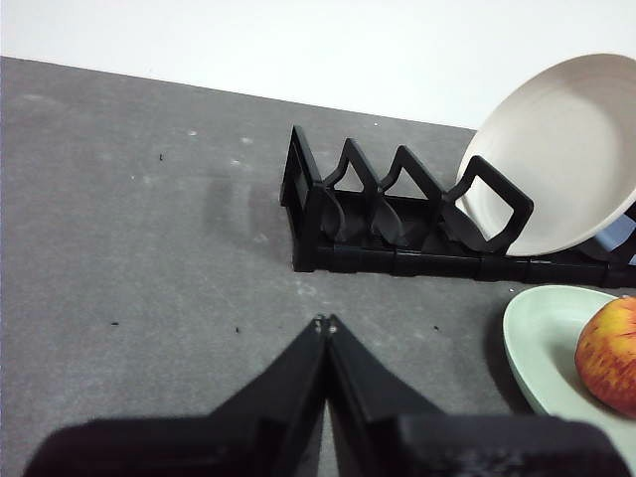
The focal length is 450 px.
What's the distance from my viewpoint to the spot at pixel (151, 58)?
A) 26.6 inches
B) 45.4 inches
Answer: A
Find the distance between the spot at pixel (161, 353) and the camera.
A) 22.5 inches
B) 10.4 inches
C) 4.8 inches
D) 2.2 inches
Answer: B
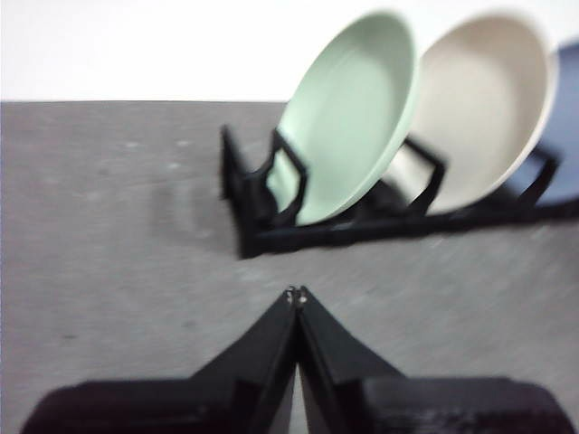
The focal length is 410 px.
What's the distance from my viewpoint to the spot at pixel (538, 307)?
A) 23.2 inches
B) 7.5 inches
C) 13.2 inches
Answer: C
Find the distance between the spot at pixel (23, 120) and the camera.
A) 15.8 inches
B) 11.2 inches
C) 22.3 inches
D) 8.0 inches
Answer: C
